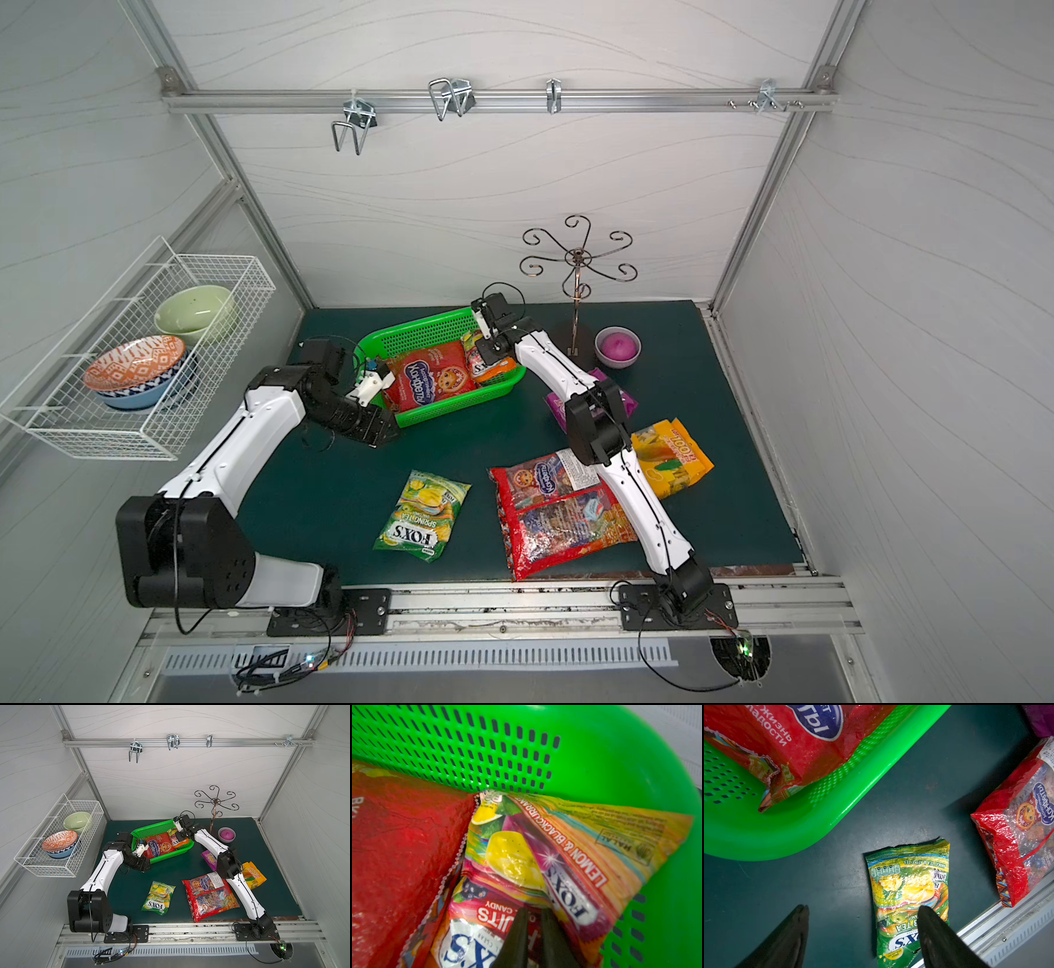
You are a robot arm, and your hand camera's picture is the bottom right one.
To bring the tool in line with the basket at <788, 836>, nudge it left.
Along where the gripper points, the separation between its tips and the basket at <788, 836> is 3 cm.
